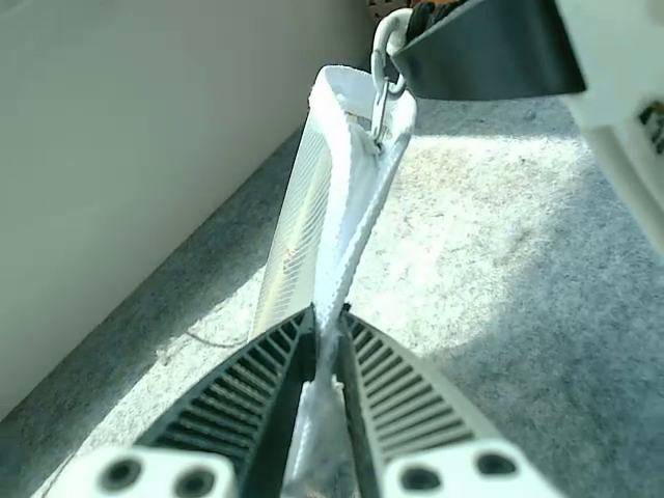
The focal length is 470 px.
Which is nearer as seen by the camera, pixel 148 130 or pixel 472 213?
pixel 472 213

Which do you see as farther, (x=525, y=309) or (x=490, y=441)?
(x=525, y=309)

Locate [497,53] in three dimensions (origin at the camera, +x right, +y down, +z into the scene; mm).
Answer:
(37, -44, 105)

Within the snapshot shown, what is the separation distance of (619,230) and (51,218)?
45.5 centimetres

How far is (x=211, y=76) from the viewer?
1.682ft

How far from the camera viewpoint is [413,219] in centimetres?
36.4

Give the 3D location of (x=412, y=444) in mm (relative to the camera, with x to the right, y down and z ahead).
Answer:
(14, 35, 84)

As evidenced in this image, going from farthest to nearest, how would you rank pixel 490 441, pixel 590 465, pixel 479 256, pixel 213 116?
pixel 213 116 > pixel 479 256 > pixel 590 465 > pixel 490 441

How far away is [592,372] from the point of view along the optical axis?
227 millimetres

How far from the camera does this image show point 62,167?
0.431 m

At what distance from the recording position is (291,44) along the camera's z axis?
0.577m

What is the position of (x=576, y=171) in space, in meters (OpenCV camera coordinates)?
(0.168, -0.053, 0.323)

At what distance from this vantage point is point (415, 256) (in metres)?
0.337

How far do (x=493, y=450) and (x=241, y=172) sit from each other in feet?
1.737

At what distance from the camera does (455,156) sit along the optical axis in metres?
0.393

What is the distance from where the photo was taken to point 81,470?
0.073 metres

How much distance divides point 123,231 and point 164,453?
0.448 meters

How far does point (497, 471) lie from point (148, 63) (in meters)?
0.492

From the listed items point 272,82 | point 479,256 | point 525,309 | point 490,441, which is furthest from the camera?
point 272,82

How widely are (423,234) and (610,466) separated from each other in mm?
188

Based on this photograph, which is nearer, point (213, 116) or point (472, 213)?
point (472, 213)

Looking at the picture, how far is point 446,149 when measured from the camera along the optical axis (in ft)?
1.329

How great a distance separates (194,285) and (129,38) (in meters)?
0.242
